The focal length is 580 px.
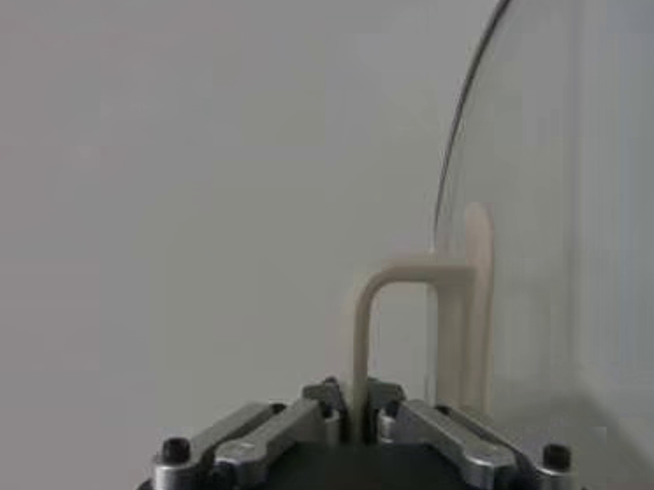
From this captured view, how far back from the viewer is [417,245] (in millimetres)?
595

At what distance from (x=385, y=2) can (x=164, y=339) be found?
41.4 centimetres

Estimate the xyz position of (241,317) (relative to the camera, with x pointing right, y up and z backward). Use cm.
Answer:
(-9.2, -7.7, -62.3)

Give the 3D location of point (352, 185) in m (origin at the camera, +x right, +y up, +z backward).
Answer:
(0.025, 0.060, -0.583)

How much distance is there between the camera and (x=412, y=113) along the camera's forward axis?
1.844ft

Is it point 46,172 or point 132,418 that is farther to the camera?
point 132,418

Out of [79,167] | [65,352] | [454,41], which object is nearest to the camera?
[454,41]

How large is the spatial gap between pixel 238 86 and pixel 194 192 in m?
0.115

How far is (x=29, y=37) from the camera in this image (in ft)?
1.834

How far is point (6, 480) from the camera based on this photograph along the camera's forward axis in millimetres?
682

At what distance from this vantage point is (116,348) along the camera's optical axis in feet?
2.091

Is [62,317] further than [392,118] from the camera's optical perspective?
Yes

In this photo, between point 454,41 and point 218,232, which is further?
point 218,232

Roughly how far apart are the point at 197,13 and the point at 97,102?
0.439ft

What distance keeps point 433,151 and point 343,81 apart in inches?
4.37

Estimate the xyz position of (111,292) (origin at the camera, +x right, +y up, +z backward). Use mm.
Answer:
(-232, -51, -622)

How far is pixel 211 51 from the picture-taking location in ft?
1.818

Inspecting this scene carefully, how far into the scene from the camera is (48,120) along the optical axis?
579 millimetres

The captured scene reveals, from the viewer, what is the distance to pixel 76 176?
1.941ft

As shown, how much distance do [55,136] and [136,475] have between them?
39.0 centimetres

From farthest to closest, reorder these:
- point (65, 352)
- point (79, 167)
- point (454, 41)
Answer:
point (65, 352)
point (79, 167)
point (454, 41)

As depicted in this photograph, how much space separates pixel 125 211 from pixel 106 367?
0.595 ft

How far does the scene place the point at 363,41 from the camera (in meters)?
0.547
